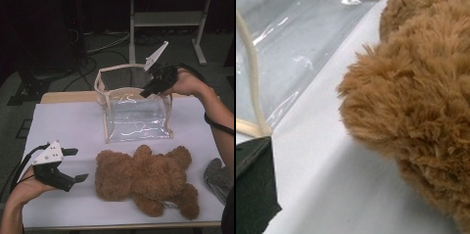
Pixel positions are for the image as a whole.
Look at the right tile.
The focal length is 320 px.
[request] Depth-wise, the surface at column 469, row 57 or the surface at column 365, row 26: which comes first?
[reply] the surface at column 469, row 57
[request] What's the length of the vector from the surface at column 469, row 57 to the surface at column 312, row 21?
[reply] about 11.3 inches
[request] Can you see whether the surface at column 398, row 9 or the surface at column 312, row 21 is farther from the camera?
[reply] the surface at column 312, row 21
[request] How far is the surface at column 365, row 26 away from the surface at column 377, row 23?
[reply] about 0.6 inches
